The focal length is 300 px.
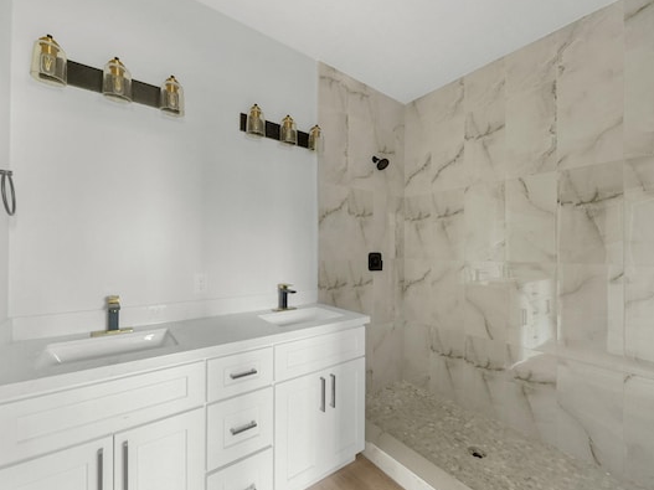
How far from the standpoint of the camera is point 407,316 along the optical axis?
2771 millimetres

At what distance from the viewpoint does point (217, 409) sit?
1.24 metres

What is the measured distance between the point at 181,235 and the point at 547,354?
2333 mm

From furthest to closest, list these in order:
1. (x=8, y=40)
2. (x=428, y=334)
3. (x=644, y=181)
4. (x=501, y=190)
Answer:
(x=428, y=334) > (x=501, y=190) > (x=644, y=181) > (x=8, y=40)

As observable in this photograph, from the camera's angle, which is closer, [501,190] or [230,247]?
[230,247]

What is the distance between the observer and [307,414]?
1.53 metres

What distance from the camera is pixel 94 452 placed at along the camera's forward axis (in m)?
0.98

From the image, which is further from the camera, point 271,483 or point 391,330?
point 391,330

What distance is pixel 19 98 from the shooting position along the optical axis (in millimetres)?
1246

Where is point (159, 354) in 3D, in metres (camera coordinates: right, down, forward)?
(-0.63, 0.41, 1.11)

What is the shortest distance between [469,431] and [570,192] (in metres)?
1.70

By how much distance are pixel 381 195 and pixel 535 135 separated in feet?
3.76

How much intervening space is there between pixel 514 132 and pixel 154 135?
226 centimetres

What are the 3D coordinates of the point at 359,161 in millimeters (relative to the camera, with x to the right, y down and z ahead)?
(267, -690, 2489)

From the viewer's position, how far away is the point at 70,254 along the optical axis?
1.33 meters

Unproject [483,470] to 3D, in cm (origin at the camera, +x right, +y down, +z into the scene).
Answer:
(89, 129, 170)

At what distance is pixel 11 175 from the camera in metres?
1.15

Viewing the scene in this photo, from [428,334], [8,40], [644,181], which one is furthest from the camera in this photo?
[428,334]

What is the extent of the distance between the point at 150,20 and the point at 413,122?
2098mm

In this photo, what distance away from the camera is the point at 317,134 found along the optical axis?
2.13m

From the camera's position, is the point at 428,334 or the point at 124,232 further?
the point at 428,334

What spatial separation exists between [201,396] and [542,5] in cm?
265

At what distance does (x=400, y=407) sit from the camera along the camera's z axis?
2.37 meters
